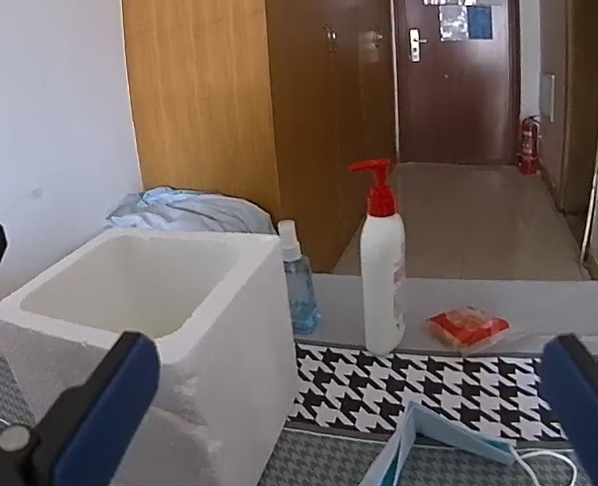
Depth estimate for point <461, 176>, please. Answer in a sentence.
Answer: The distance from the camera to point <461, 176> is 136.9 inches.
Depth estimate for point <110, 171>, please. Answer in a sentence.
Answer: The distance from the camera to point <110, 171> is 63.2 inches.
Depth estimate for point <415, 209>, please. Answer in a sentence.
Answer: The distance from the camera to point <415, 209> is 115.3 inches.
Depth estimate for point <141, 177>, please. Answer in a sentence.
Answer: The distance from the camera to point <141, 177> is 69.6 inches.
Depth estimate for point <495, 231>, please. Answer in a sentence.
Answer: The distance from the camera to point <495, 231> is 99.0 inches.
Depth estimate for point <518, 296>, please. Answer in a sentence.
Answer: The distance from the camera to point <518, 296> is 21.3 inches.
